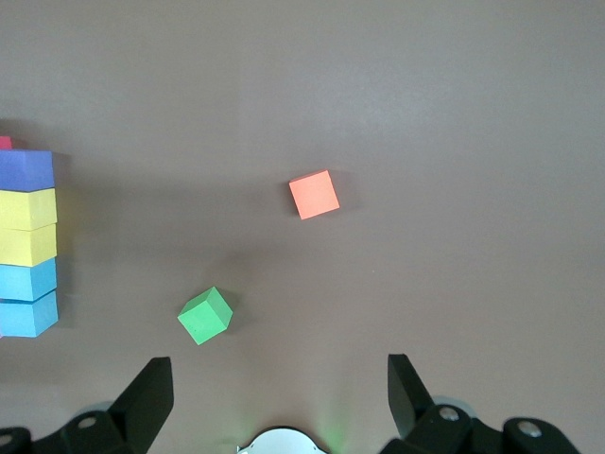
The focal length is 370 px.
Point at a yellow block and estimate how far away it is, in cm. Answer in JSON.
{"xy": [24, 210], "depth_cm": 56.1}
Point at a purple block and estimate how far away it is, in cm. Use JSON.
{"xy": [25, 169], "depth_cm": 54.8}
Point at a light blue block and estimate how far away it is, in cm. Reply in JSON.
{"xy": [22, 283], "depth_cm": 59.7}
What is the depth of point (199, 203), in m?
0.62
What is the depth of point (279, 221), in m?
0.63
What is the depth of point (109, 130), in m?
0.59
